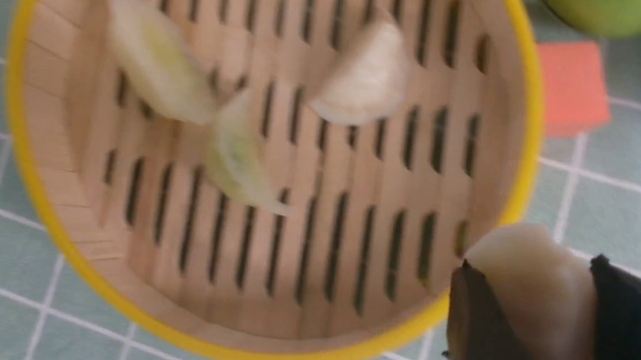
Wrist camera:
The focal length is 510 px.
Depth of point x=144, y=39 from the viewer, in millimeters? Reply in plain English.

Point x=144, y=39 sits 239 mm from the camera.

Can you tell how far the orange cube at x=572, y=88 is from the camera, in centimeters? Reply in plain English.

Along the camera's viewing axis, the orange cube at x=572, y=88 is 22.6 cm out.

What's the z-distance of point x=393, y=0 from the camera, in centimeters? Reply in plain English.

From where the picture was taken, point x=393, y=0 is about 24.8 cm away.

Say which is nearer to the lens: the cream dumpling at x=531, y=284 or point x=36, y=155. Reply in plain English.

Between the cream dumpling at x=531, y=284 and point x=36, y=155, the one more in the foreground is the cream dumpling at x=531, y=284.

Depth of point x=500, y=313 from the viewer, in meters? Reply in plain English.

Point x=500, y=313 sits 0.093 m from the camera.

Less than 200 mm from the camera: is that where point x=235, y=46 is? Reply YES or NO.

NO.

